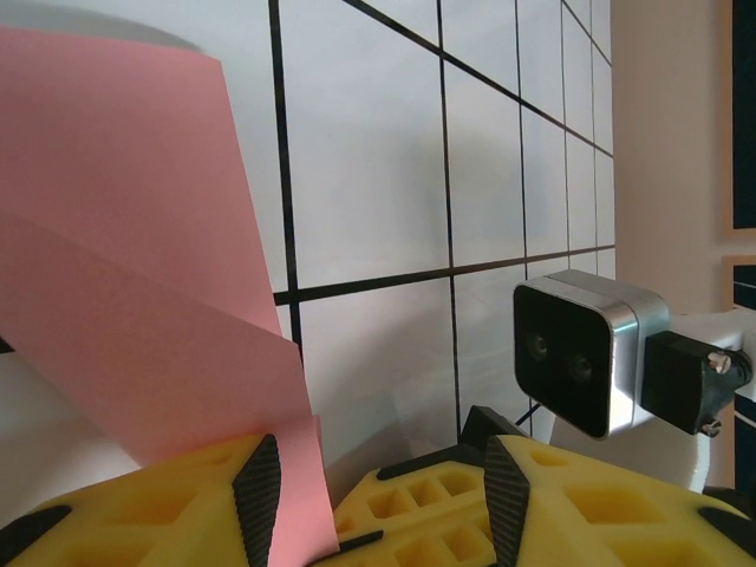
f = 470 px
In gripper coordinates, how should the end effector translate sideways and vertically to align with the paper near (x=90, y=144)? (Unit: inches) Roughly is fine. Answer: Left by 2 in, up by 2 in
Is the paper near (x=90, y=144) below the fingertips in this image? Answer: No
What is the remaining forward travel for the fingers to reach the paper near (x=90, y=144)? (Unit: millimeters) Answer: 24 mm
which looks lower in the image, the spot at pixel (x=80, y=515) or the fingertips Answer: The spot at pixel (x=80, y=515)
